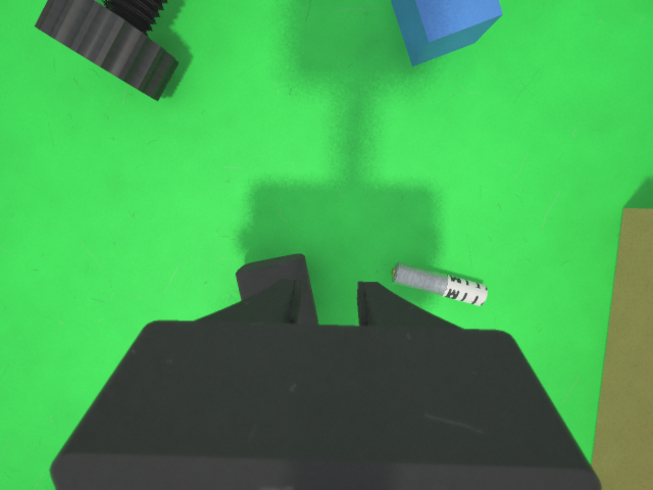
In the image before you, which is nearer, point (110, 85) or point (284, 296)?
point (284, 296)

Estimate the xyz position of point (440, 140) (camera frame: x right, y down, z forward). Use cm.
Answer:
(5.4, -4.9, 19.6)

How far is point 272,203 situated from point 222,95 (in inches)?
2.16

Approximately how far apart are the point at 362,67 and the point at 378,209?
0.066 meters

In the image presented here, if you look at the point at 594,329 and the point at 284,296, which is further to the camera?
the point at 594,329

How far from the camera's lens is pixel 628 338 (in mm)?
193

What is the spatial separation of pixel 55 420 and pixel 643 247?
0.964ft

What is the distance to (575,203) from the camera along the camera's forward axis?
20.0 cm

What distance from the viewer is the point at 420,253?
20.2cm

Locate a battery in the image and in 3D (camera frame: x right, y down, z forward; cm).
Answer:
[439,284], at (5.2, 1.8, 19.3)

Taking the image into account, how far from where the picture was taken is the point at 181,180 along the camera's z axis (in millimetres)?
198

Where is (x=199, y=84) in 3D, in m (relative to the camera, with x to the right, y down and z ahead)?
(-0.059, -0.075, 0.193)

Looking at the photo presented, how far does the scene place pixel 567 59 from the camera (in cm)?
19.3

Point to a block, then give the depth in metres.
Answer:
(443, 25), 0.162 metres

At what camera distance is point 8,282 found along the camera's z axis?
0.665 feet

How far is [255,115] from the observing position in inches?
7.66

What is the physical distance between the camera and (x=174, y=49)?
19.1 cm

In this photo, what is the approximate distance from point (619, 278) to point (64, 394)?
0.917 ft
